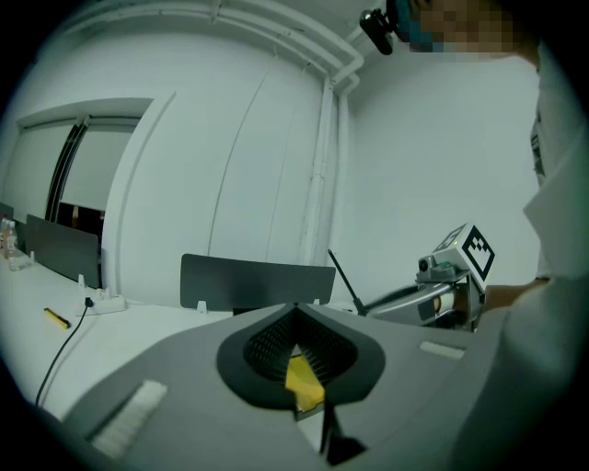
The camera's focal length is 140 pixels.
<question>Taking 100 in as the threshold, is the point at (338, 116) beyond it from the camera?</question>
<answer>no</answer>
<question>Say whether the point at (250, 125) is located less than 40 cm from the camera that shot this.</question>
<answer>no</answer>
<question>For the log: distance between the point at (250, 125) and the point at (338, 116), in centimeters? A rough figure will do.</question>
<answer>93 cm</answer>
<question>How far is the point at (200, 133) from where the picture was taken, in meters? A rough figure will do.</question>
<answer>0.56 m</answer>
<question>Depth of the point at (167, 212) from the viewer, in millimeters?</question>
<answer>511 mm</answer>
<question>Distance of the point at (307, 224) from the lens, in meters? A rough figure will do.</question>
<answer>0.81 m</answer>
